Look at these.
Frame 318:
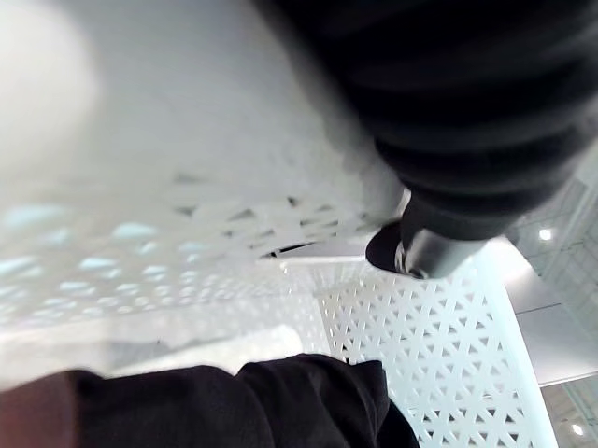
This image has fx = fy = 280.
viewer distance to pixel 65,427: 6 cm
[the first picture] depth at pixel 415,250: 9 cm
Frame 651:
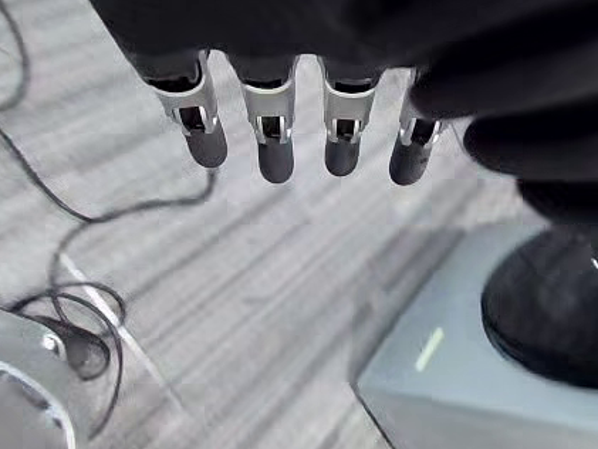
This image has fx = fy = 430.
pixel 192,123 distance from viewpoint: 15 cm
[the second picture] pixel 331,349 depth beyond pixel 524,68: 75 cm
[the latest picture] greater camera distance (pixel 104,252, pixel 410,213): pixel 410,213
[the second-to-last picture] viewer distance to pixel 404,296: 24 cm
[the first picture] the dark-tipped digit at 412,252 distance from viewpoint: 9 cm
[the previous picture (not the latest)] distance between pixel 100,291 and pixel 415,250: 12 cm
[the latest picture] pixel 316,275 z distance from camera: 81 cm
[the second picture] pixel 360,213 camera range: 86 cm
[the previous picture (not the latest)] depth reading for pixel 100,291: 12 cm
